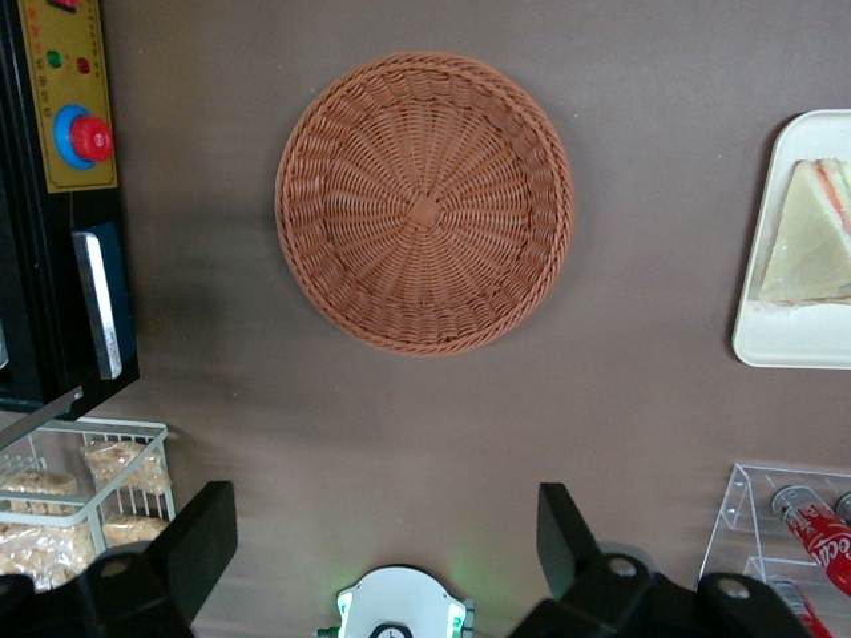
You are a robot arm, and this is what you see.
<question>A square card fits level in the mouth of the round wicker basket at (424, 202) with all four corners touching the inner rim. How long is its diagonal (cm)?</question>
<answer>27.4</answer>
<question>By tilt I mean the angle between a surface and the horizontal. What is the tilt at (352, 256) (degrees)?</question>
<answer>2</answer>
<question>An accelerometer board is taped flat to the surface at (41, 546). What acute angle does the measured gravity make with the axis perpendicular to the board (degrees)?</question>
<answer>16</answer>
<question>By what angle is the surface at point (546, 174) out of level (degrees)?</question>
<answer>63</answer>
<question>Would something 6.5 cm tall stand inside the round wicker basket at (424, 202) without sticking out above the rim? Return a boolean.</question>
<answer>false</answer>
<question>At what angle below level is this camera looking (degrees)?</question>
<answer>69</answer>
